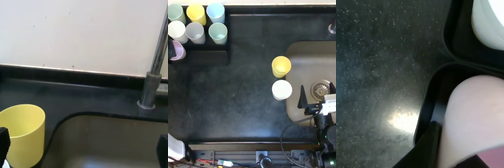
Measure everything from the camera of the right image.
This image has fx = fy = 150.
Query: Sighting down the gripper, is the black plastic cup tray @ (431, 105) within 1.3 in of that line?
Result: yep
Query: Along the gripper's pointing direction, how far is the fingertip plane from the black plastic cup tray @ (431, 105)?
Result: ~5.6 cm
